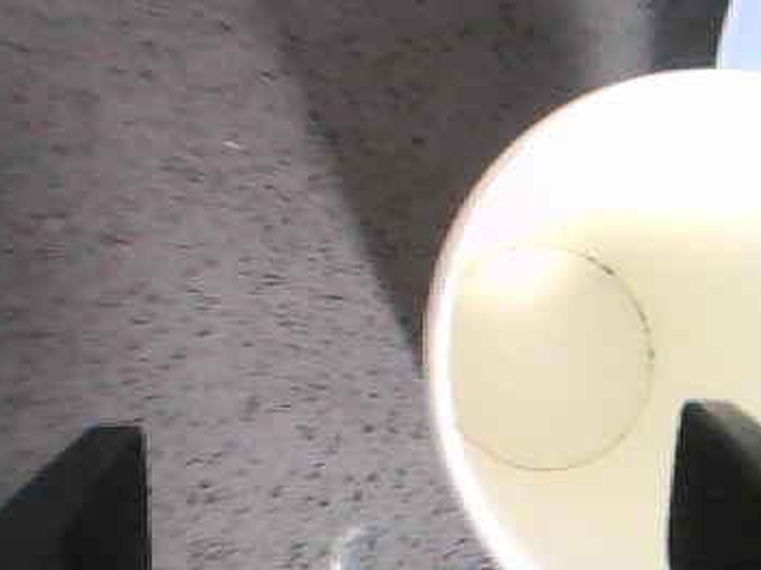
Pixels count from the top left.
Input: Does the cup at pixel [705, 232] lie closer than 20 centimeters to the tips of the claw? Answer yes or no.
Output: Yes
